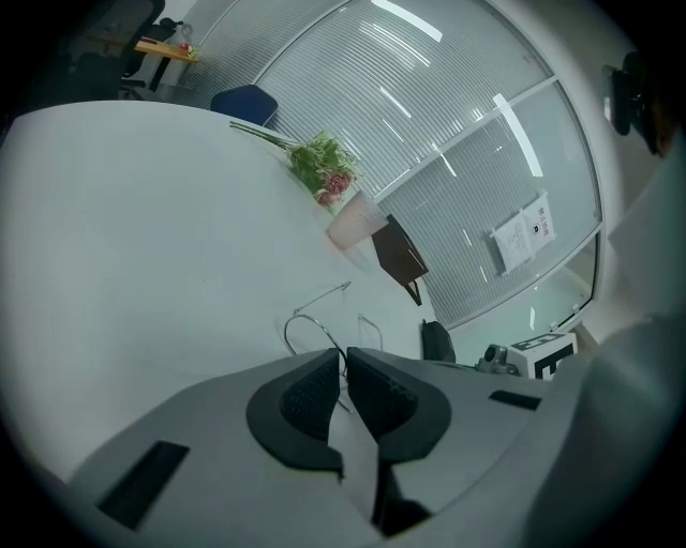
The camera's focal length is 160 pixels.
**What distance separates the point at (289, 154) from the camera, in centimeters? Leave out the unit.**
29.3

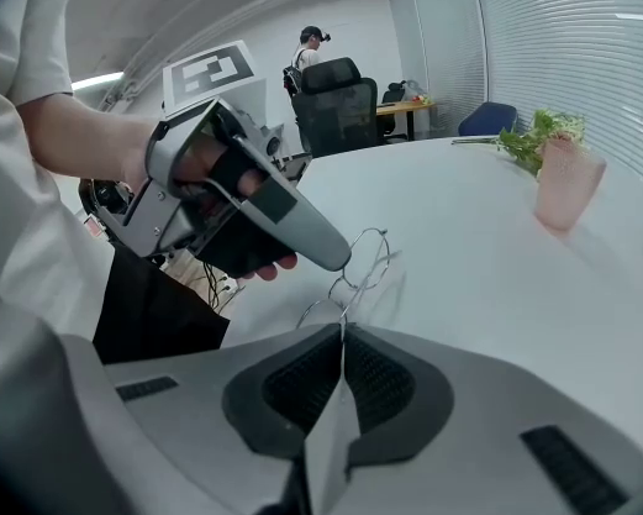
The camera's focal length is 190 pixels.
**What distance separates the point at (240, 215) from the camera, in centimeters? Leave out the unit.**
12.9

